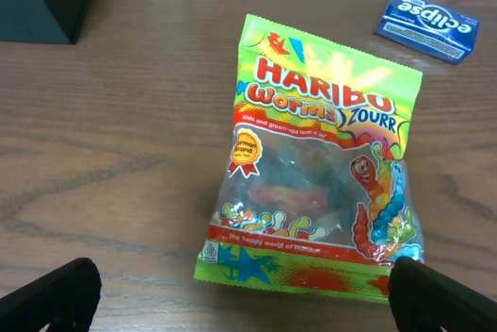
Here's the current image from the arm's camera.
Prompt: Tell me whether the Haribo bag at x=313, y=227 needs to go down or up in the image to reach the blue packet.
Response: up

Prompt: Moving 5 in along the pointing direction, do the gripper's fingertips overshoot the Haribo bag at x=313, y=227?
Response: yes

Prompt: For avoiding the Haribo bag at x=313, y=227, which lateral direction is correct for the gripper?
Response: left

Prompt: Which horizontal way, in image terms, does the blue packet need to be moved to align with the gripper?
Response: left

